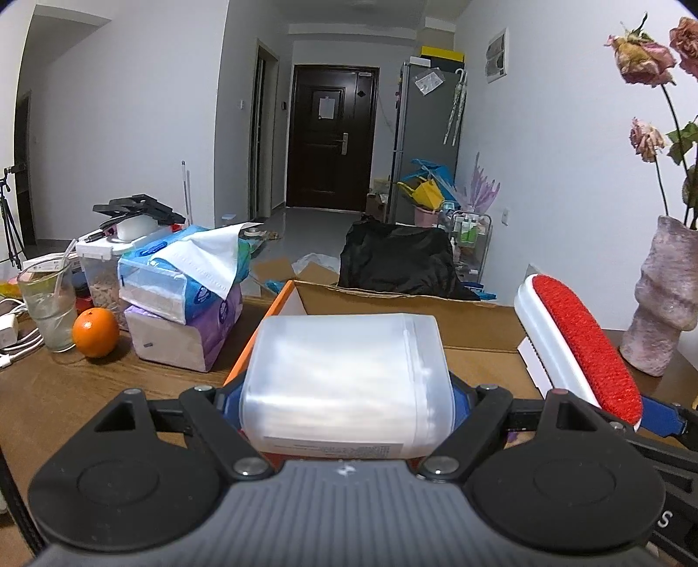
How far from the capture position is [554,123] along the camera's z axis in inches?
40.84

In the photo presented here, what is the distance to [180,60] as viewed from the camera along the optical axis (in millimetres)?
1864

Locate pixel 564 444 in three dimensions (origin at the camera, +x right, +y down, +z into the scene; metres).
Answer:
(0.050, 0.036, 0.057)

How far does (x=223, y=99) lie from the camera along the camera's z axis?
7.080 feet

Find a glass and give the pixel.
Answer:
(48, 305)

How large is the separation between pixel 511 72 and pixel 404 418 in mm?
2037

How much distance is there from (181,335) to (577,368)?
329 millimetres

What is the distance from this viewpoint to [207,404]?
0.280 ft

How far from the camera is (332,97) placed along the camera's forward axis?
3872mm

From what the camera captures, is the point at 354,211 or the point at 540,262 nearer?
the point at 540,262

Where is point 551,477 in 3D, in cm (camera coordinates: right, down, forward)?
(4.0, 3.7, 4.8)

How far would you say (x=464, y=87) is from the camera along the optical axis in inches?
88.56

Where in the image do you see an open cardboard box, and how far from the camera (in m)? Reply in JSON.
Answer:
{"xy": [458, 319], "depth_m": 0.380}

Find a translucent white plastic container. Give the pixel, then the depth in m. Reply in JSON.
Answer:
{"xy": [345, 375], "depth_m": 0.119}

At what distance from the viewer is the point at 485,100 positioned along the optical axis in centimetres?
183.3

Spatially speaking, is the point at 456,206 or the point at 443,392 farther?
the point at 456,206

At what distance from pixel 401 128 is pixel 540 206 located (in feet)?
5.47

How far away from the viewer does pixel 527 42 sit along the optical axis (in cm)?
111.6

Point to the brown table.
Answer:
(57,384)

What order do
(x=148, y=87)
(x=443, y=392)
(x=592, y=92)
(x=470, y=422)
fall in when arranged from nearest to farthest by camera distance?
1. (x=470, y=422)
2. (x=443, y=392)
3. (x=592, y=92)
4. (x=148, y=87)

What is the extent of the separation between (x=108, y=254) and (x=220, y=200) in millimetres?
2454
